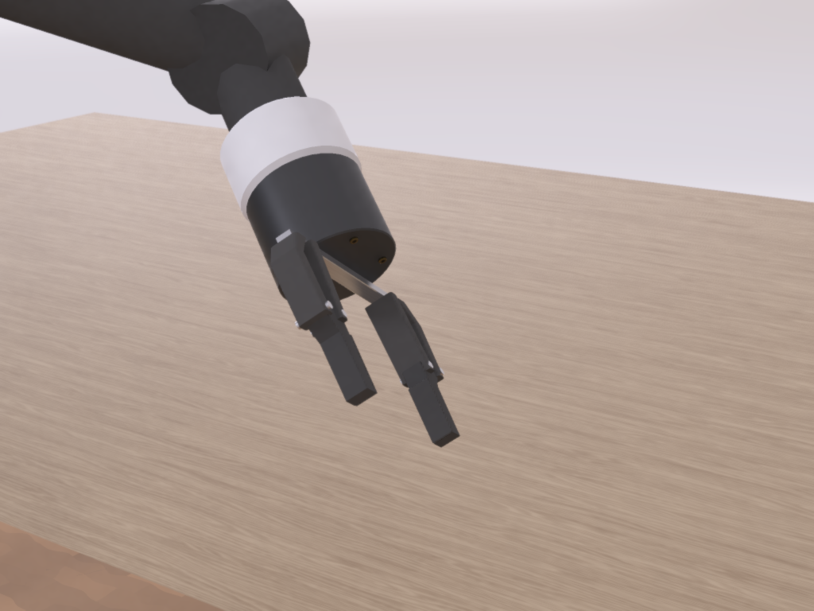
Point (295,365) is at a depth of 12 ft.
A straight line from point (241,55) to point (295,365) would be 9 ft long.
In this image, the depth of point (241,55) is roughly 3 ft.
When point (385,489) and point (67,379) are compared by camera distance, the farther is point (67,379).
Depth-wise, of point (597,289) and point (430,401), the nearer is point (430,401).
